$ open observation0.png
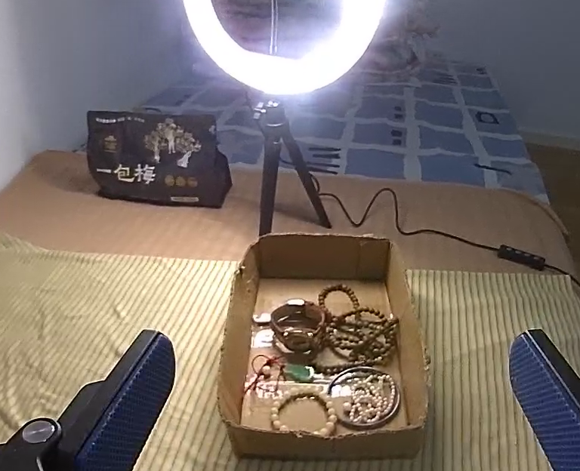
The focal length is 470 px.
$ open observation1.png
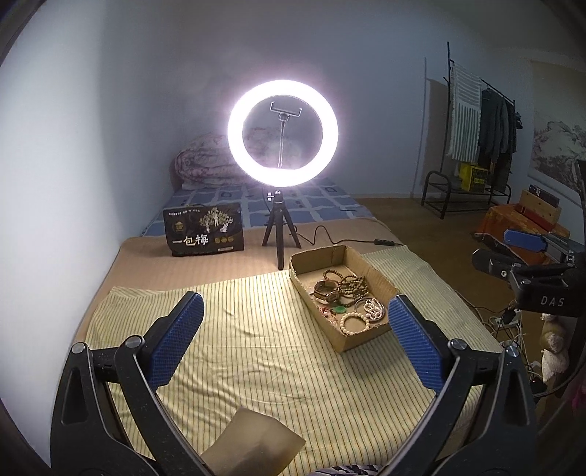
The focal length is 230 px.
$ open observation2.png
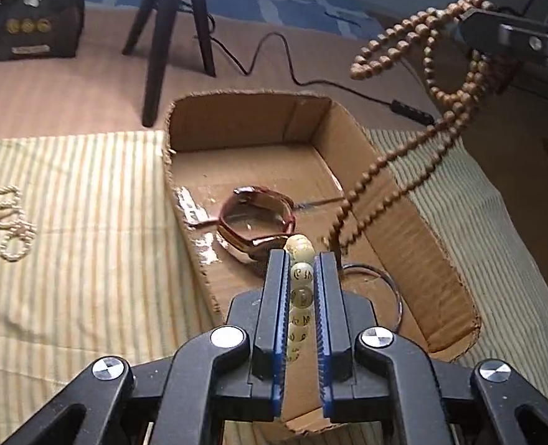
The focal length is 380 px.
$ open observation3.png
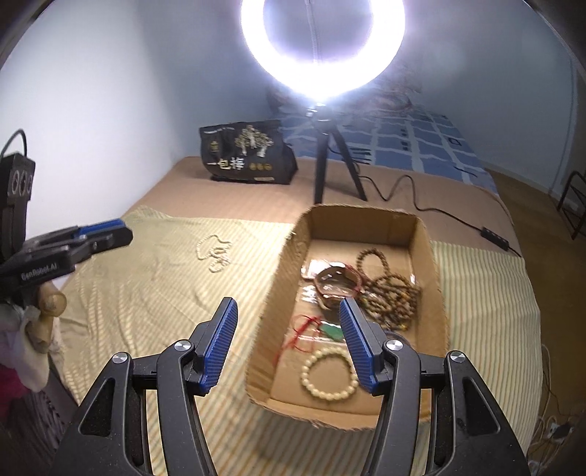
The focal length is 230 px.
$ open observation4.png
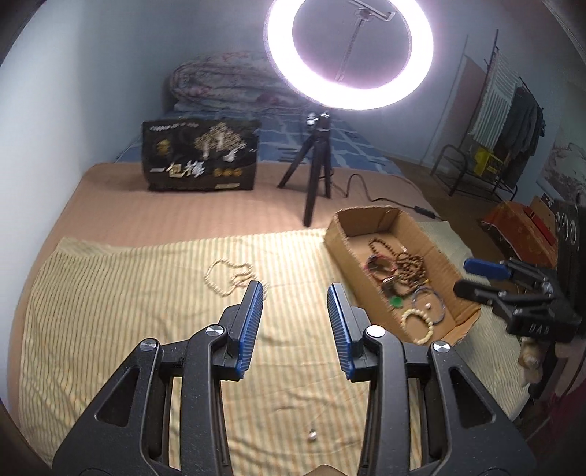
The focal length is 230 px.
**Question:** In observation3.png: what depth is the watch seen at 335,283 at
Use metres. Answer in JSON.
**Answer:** {"answer_m": 0.282}

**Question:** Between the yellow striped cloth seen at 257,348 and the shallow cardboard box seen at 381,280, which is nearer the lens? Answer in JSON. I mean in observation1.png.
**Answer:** {"answer": "yellow striped cloth"}

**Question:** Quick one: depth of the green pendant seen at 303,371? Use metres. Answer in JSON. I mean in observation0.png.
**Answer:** {"answer_m": 0.445}

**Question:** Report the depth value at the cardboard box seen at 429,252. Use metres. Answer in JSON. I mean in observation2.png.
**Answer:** {"answer_m": 0.288}

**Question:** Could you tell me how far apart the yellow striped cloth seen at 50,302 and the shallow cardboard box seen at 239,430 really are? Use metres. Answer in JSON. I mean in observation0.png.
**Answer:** {"answer_m": 0.339}

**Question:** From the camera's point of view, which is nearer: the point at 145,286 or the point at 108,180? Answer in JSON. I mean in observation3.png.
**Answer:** {"answer": "point at 145,286"}

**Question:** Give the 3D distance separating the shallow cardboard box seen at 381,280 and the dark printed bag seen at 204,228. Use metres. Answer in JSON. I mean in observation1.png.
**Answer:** {"answer_m": 0.491}

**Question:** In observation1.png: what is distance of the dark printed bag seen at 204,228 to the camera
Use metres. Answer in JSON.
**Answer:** {"answer_m": 0.613}

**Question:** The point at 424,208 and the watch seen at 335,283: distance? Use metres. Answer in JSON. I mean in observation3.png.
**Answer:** {"answer_m": 0.253}

